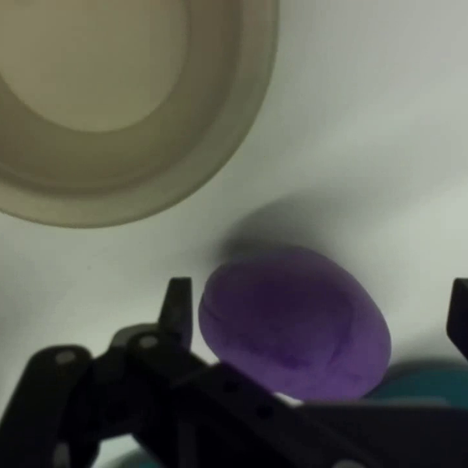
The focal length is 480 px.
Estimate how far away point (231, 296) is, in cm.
19.1
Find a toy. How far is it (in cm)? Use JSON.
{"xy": [294, 324], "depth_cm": 18.2}
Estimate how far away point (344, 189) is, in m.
0.225
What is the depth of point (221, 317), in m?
0.190
